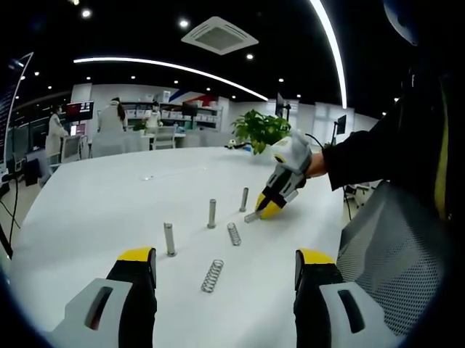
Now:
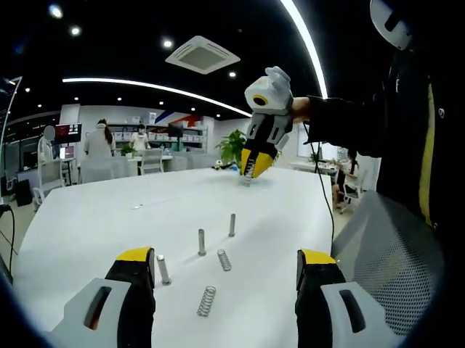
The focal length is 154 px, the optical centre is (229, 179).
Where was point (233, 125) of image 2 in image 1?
[249, 107]
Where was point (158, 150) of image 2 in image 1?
[171, 128]
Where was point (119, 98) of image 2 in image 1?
[133, 77]
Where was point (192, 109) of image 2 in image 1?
[208, 89]
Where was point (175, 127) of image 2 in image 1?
[189, 106]
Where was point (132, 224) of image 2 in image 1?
[141, 194]
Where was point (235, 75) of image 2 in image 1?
[252, 57]
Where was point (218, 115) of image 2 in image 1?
[233, 96]
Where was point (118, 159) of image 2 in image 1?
[130, 134]
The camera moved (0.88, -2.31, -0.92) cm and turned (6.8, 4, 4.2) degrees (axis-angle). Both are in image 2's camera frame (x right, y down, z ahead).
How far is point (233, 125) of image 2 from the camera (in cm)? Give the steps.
In image 1: (249, 107)
Lens distortion: too large to triangulate
Depth by eye ~ 630.8 cm
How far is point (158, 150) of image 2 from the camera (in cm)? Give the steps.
In image 1: (171, 128)
Lens distortion: too large to triangulate
Depth by eye ~ 302.1 cm
